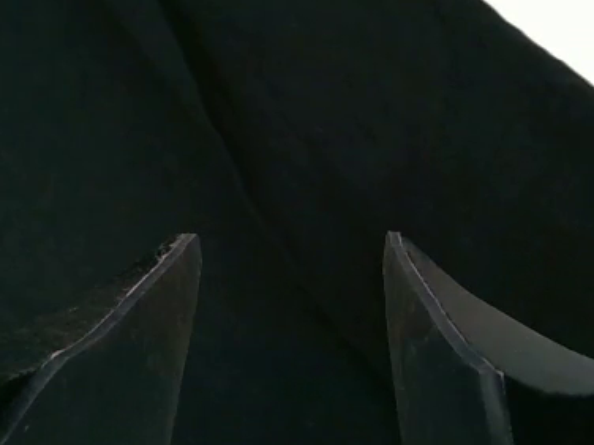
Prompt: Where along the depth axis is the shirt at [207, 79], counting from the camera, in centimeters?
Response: about 27.9cm

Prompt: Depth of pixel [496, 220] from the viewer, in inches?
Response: about 9.6in

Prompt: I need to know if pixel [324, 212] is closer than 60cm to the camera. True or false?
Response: true

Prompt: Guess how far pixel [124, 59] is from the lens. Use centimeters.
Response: about 29.2cm

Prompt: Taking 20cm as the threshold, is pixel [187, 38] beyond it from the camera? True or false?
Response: true

